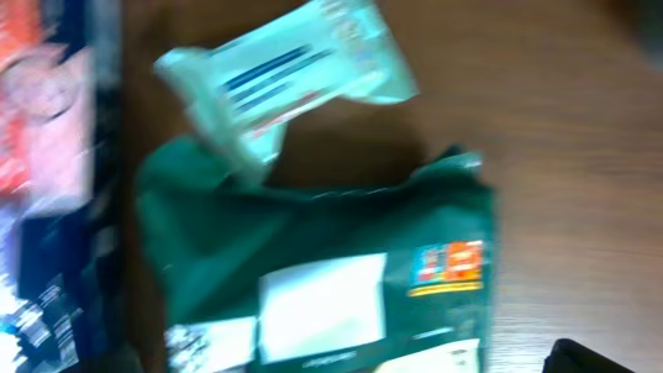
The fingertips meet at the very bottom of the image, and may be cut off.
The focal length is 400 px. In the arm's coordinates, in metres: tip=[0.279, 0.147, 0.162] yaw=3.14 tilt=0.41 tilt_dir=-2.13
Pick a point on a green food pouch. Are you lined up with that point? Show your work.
Green food pouch: pixel (327, 283)
Where the gripper would land: (305, 273)
Error right in the image: about 0.011 m
Error up in the image: about -0.005 m
Image right, in the arm's axes = (cos(yaw), sin(yaw)) = (cos(3.14), sin(3.14)) = (-1.000, 0.002)
Image up, in the arm's axes = (-sin(yaw), cos(yaw)) = (-0.002, -1.000)
Move = error right * image right + error up * image up = 0.011 * (-1.000, 0.002) + (-0.005) * (-0.002, -1.000) = (-0.011, 0.005) m
New position = tip + move = (0.279, 0.147) + (-0.011, 0.005) = (0.268, 0.152) m
Distance to move = sqrt((-0.011)^2 + 0.005^2) = 0.012 m
Lined up (within 0.02 m)? 0.012 < 0.02, so yes
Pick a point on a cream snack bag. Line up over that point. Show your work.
Cream snack bag: pixel (321, 54)
Where the gripper would land: (305, 273)
Error right in the image: about 0.014 m
Error up in the image: about 0.111 m
Image right, in the arm's axes = (cos(yaw), sin(yaw)) = (cos(3.14), sin(3.14)) = (-1.000, 0.002)
Image up, in the arm's axes = (-sin(yaw), cos(yaw)) = (-0.002, -1.000)
Move = error right * image right + error up * image up = 0.014 * (-1.000, 0.002) + 0.111 * (-0.002, -1.000) = (-0.014, -0.111) m
New position = tip + move = (0.279, 0.147) + (-0.014, -0.111) = (0.265, 0.036) m
Distance to move = sqrt((-0.014)^2 + (-0.111)^2) = 0.112 m
Lined up to begin with (within 0.02 m)? 0.112 >= 0.02, so no
